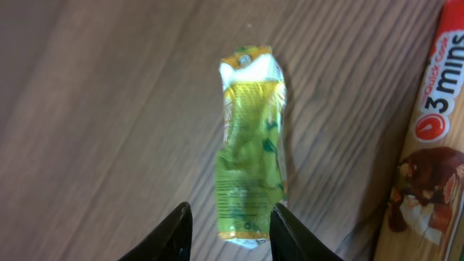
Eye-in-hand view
- How far away from the fingertips is the green tea pouch? Report lengths in millimetres. Roughly is fine. Answer in JSON.
- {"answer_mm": 69}
